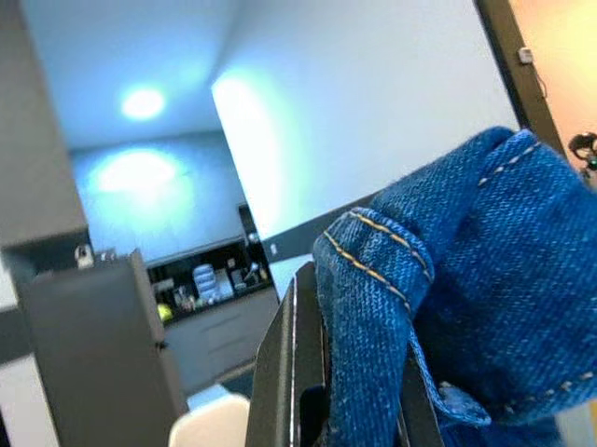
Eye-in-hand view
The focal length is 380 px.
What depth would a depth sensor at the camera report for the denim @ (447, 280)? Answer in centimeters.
7.8 centimetres.
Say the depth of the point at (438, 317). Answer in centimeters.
8.1 centimetres.
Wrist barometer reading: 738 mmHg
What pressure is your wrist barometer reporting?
738 mmHg
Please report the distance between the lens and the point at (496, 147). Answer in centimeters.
7.7 centimetres.
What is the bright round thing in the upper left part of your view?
A ceiling light
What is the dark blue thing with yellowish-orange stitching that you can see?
A piece of denim fabric
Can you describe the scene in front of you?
A bunched-up piece of blue denim fills much of the right side, next to the dark fingers of my gripper. Behind it is a blurry, tilted view of a room with pale walls, a grey panel on the left and a shelf of assorted items.
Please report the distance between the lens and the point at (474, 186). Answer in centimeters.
7.4 centimetres.
